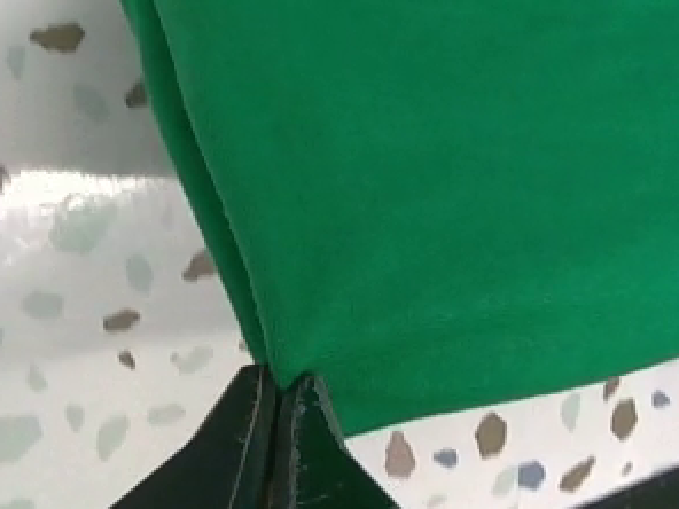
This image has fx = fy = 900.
The spot at (203,17) vs the spot at (478,363), which is nearer the lens?
Answer:
The spot at (478,363).
How far back from the lens is the spot at (12,487)? Roughly is fine. Spell it out.
Answer:
Two hundred fifty-two millimetres.
I want to know how far the spot at (131,200) is from the spot at (478,363). Roughly is fine. Spell it out.
Answer:
One hundred eighteen millimetres.
Find the depth of the spot at (455,47). Roughly is fine. Spell it out.
Answer:
Two hundred twenty-six millimetres.
Check whether the distance from the camera to the spot at (131,200) is below 520 millimetres. (yes/no)
Answer:
Yes.
How far is the spot at (248,10) from me, looking through this camera? Roughly is fine. Spell it out.
Answer:
Two hundred five millimetres.
camera to the spot at (76,81) distance pls
Roughly is fine. Spell it out.
Answer:
Two hundred twenty-seven millimetres.
Distance from the spot at (455,47) to the spot at (203,17)? Roughly is fine. Spell it out.
Answer:
Sixty-six millimetres.
